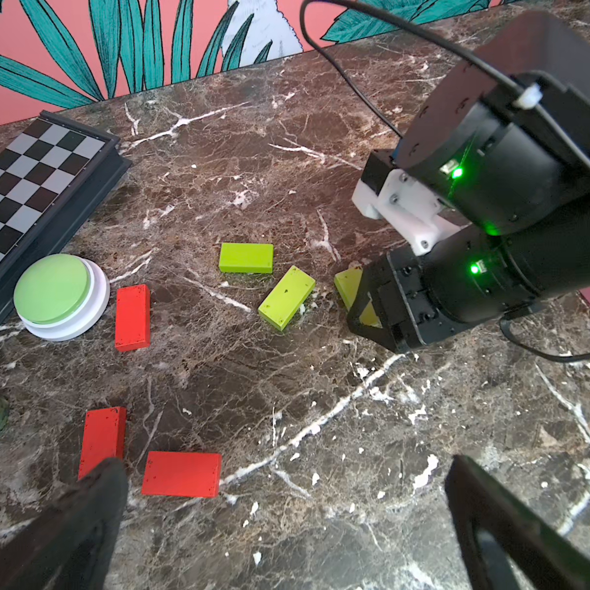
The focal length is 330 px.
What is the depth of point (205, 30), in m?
0.50
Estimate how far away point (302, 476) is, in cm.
28.0
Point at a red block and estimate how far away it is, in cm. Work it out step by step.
Position in the image: (133, 317)
Opposite edges: (132, 285), (132, 350)
Span in the image = 350 − 285 = 65 px
Physical span ≈ 6.3 cm
Distance from the camera = focal length × physical span / span in the image = 330 × 6.3 / 65 = 32.0 cm
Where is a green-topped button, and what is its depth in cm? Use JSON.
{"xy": [52, 288], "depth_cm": 32.4}
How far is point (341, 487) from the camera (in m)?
0.28
